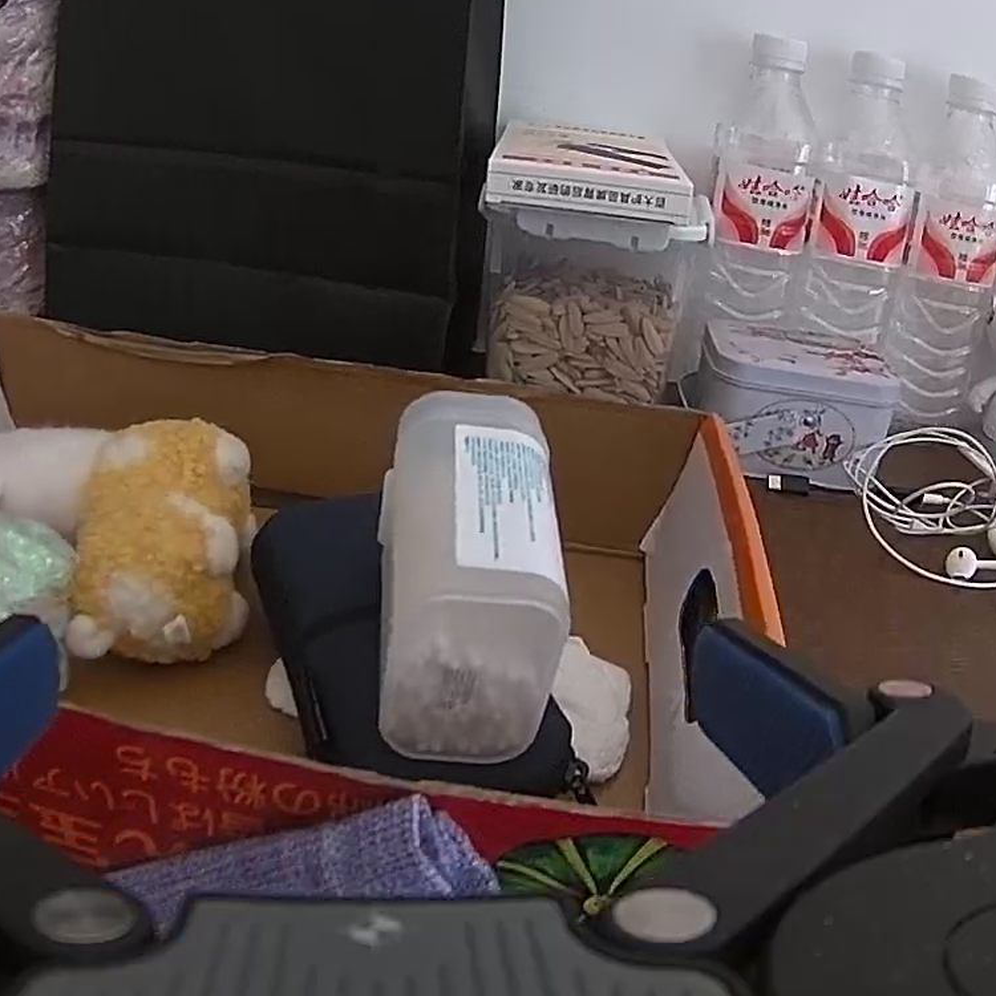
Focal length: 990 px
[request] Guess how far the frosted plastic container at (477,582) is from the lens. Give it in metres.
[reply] Somewhere near 0.218 m.
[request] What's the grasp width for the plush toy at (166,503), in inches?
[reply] Around 2.2 in across.
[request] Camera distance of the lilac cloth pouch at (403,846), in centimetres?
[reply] Its depth is about 17.5 cm.
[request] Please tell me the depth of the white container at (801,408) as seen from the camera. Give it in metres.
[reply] Around 0.476 m.
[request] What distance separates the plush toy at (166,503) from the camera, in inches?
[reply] Estimated at 12.4 in.
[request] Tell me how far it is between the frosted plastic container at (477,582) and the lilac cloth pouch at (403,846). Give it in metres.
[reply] 0.064 m
